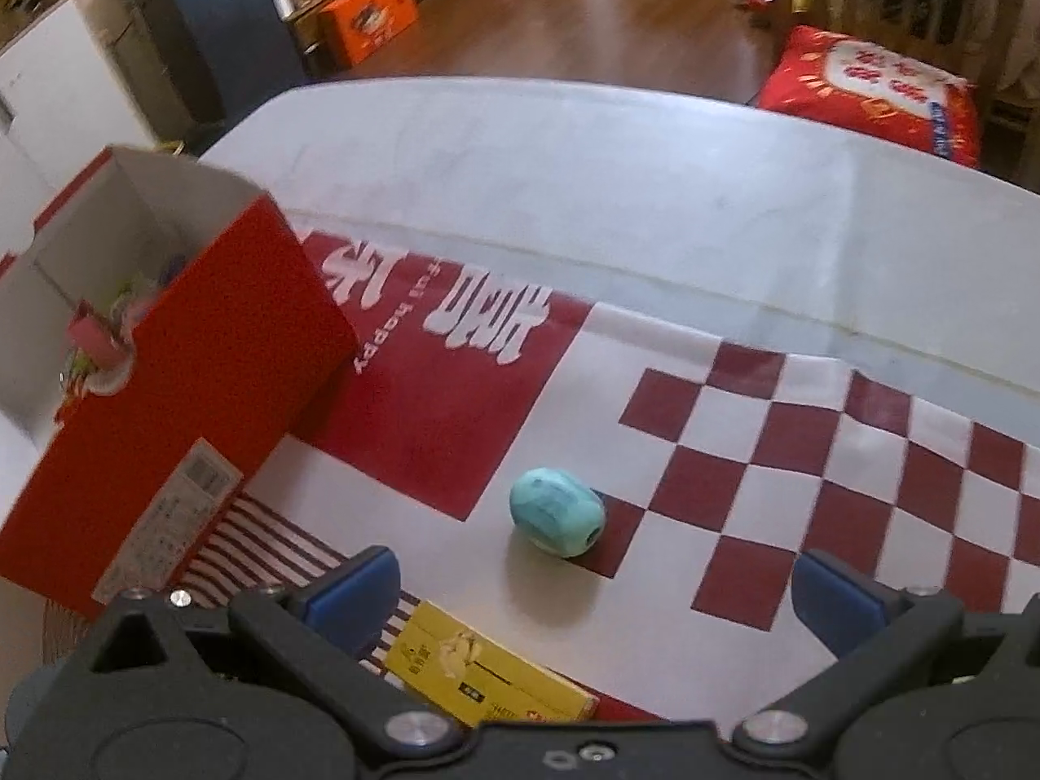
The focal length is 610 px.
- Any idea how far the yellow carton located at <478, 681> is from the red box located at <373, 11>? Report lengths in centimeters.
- The distance is about 278.5 centimeters.
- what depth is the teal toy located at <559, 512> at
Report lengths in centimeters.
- The depth is 22.8 centimeters.
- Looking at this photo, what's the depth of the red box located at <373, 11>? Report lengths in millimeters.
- Looks like 2075 millimeters.
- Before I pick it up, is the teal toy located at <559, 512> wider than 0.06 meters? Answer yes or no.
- No.
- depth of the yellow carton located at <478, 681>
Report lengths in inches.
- It's about 7.4 inches away.
